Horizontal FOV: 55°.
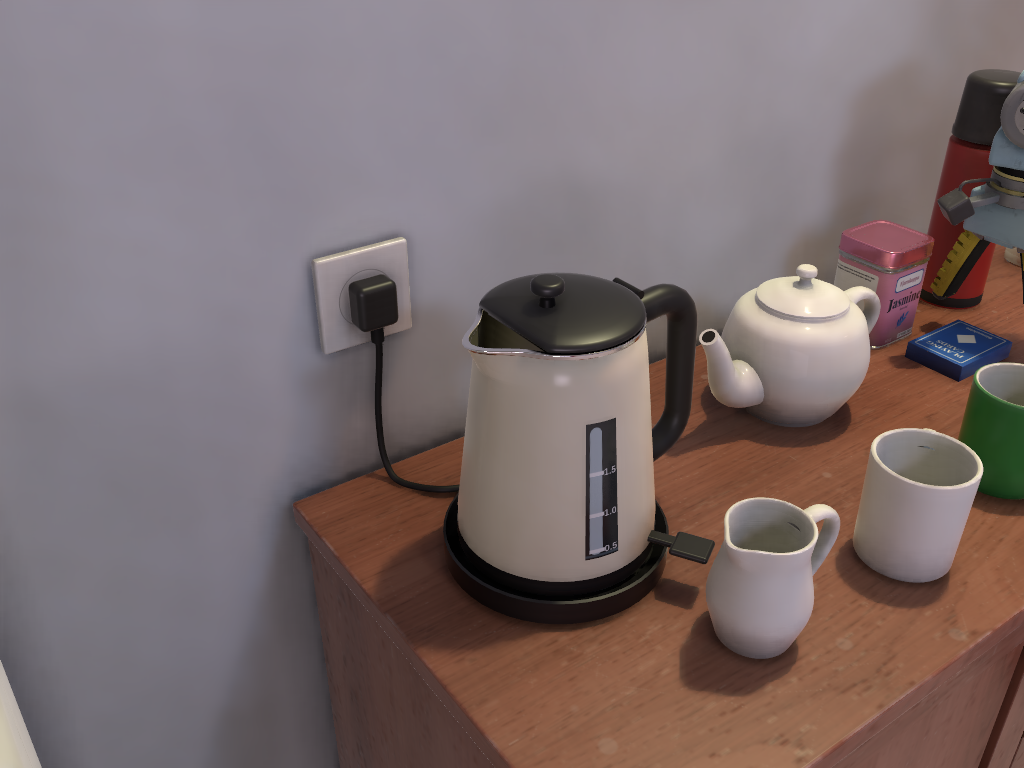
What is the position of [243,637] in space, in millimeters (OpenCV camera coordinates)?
(-247, 233, 901)

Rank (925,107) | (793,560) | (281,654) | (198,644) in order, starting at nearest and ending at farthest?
(793,560), (198,644), (281,654), (925,107)

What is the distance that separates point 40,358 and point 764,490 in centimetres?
59.0

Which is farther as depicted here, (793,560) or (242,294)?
(242,294)

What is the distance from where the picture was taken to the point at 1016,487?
840mm

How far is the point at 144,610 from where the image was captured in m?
0.82

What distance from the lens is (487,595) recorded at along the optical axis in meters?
0.73

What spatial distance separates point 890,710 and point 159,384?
57.3 centimetres

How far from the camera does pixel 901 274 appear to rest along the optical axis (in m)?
1.04

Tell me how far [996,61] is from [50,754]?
1.28m

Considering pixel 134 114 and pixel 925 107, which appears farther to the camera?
pixel 925 107

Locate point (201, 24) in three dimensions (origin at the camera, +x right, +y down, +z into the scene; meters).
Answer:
(-0.206, -0.238, 0.650)

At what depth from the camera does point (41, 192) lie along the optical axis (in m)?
0.64

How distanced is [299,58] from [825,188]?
66.6cm

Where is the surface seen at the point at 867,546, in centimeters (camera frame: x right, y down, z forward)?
(27.9, 12.8, 77.0)

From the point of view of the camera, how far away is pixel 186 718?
0.90 metres

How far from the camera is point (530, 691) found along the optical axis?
2.203ft

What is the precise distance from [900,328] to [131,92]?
82.2 centimetres

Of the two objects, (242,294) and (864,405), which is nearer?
(242,294)

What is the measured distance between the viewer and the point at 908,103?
114.9cm

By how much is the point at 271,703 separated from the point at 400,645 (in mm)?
304

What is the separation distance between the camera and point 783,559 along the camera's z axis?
0.64m

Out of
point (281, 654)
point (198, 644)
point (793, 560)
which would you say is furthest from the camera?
point (281, 654)
